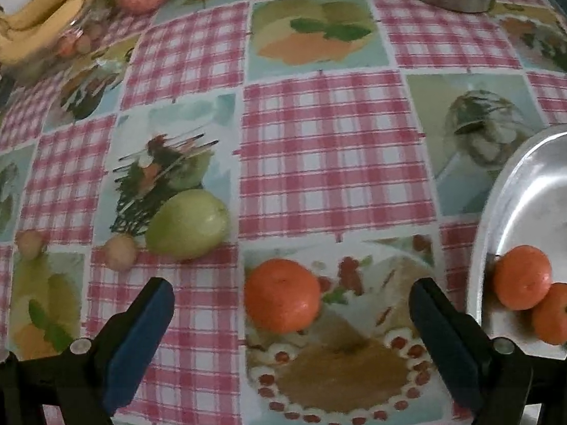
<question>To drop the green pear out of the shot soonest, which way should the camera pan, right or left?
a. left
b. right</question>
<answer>b</answer>
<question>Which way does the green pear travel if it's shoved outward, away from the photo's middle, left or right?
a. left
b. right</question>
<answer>a</answer>
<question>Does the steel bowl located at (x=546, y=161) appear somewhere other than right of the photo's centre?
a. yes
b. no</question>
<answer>b</answer>
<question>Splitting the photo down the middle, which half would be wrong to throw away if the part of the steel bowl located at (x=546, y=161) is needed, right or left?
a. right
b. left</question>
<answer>a</answer>
